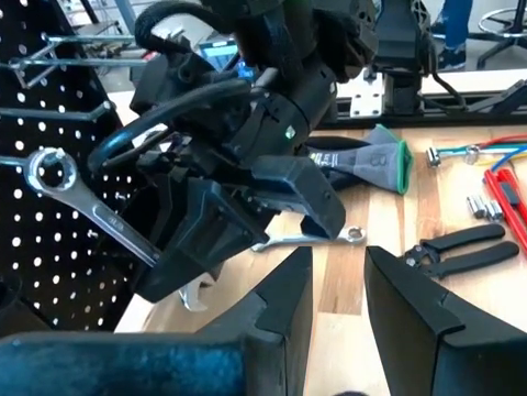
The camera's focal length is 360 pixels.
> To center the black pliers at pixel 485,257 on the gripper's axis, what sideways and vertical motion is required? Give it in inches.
Right 6.7 inches / down 4.9 inches.
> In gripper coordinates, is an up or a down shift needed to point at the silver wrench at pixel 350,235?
Down.
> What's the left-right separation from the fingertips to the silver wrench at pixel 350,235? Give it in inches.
Right 1.4 inches.
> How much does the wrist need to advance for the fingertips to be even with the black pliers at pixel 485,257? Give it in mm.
229 millimeters.
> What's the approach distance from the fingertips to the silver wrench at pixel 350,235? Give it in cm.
28.6 centimeters.
